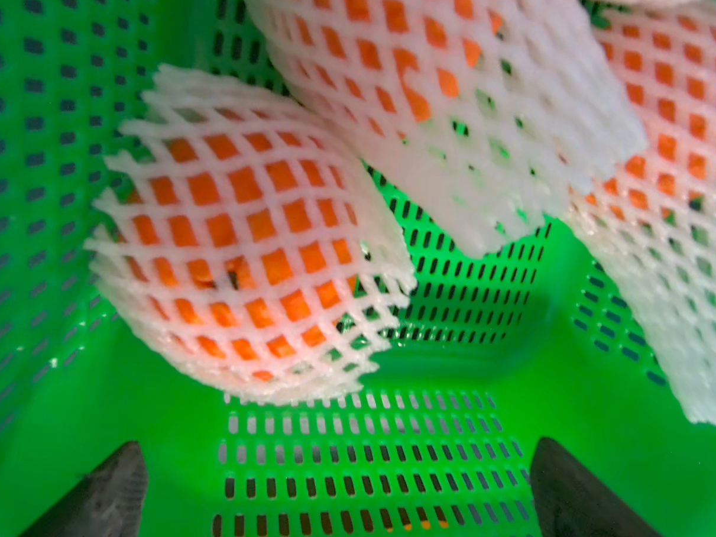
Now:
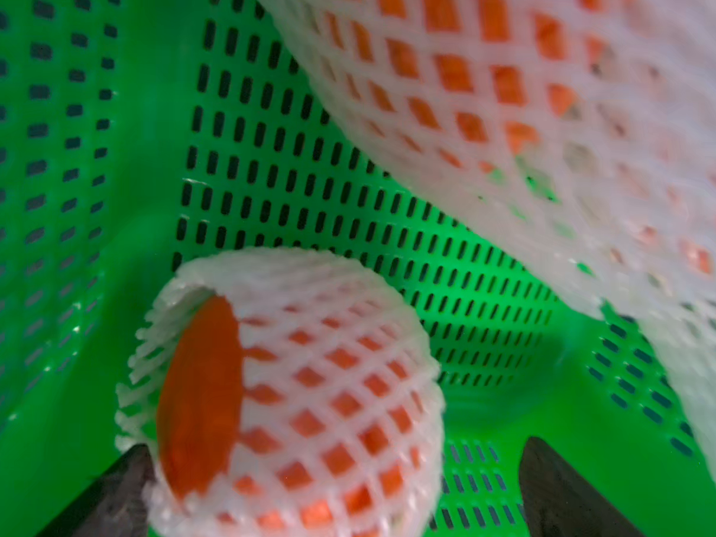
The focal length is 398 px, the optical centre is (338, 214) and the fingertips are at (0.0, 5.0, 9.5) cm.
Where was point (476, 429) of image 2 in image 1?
[474, 381]
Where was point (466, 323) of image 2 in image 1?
[457, 283]
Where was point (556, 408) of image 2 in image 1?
[546, 358]
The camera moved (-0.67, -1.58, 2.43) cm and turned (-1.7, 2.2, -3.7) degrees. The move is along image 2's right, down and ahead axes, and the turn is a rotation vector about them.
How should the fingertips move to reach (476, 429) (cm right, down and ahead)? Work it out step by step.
Match in image 1: (474, 381)
Lens distortion: small
Corrected for the turn = (474, 381) rotated by (1.7, -2.2, 3.7) degrees = (445, 373)
Parallax in y = 373 - 429 = -56 px
Pixels from centre = 373 - 214 = 159 px
Depth = (focal length * move down - pixels from centre * move ahead) / parallax = (398 * (-1.58) - 159 * 2.43) / (-56) = (-628.84 - 386.37) / (-56) = -1015.21 / (-56) = 18.1 cm
Right of the camera: about 6.3 cm
Down from the camera: about 9.1 cm
From the fingertips = (right, down, depth) - fingertips = (6.3, 9.1, 18.1) - (0.0, 5.0, 9.5) = (6.3, 4.1, 8.6) cm
Would closing now pinch that exact spot? no
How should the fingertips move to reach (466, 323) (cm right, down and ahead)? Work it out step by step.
Match in image 1: (457, 283)
Lens distortion: small
Corrected for the turn = (457, 283) rotated by (1.7, -2.2, 3.7) degrees = (436, 277)
Parallax in y = 277 - 323 = -46 px
Pixels from centre = 277 - 214 = 63 px
Depth = (focal length * move down - pixels from centre * move ahead) / parallax = (398 * (-1.58) - 63 * 2.43) / (-46) = (-628.84 - 153.09) / (-46) = -781.93 / (-46) = 17.0 cm
Right of the camera: about 5.4 cm
Down from the camera: about 4.3 cm
From the fingertips = (right, down, depth) - fingertips = (5.4, 4.3, 17.0) - (0.0, 5.0, 9.5) = (5.4, -0.7, 7.5) cm
Would closing now pinch that exact spot? no
